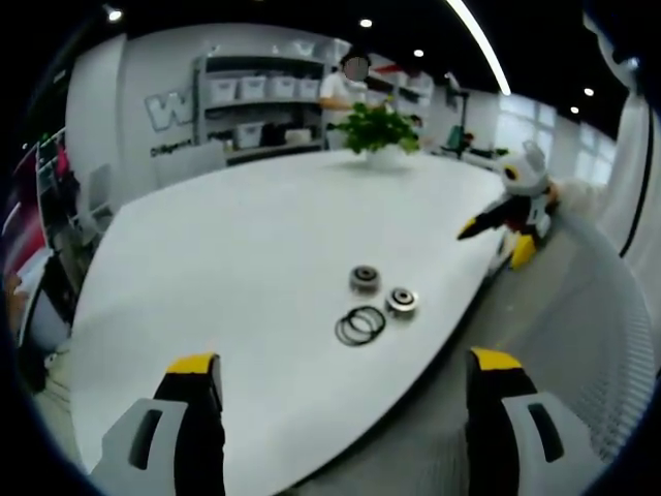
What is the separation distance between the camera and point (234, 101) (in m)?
1.54

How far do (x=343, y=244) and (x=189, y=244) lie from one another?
32.7cm

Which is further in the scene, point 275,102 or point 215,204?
point 275,102

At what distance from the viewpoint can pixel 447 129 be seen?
3.78 metres

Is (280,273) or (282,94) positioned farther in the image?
(282,94)

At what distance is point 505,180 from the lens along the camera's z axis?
253 millimetres

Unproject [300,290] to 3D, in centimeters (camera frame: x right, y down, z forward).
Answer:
(-5.2, 5.1, 29.4)

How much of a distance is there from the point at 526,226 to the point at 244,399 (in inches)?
15.79

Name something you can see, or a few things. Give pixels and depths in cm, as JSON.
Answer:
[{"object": "potted plant", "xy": [377, 128], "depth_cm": 79.1}, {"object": "wheels", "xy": [364, 275], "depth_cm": 29.4}]

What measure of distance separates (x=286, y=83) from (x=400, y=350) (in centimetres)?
245.7

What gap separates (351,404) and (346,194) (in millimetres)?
549

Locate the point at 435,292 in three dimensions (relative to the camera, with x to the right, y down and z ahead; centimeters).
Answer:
(14.0, 5.7, 29.1)

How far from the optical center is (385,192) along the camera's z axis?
0.66 meters

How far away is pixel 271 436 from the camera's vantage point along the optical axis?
0.14 m

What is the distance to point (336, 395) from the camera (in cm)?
17.5

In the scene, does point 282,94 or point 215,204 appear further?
point 282,94

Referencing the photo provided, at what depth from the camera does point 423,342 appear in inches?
8.81

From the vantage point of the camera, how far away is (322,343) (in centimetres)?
22.6
